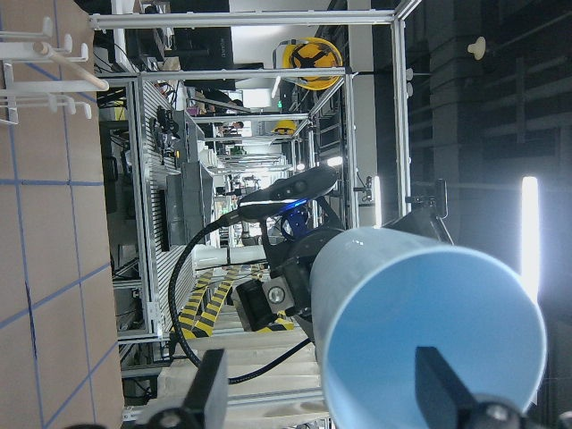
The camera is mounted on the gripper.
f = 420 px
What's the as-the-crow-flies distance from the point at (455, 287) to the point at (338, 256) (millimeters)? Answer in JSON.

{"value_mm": 57}

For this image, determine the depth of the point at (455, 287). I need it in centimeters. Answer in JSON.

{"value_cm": 18.4}

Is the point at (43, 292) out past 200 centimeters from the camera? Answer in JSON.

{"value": false}

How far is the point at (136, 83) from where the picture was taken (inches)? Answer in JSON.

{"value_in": 71.5}

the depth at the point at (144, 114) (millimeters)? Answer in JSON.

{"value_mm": 1826}

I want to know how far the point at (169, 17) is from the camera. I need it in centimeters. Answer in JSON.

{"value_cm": 128.7}

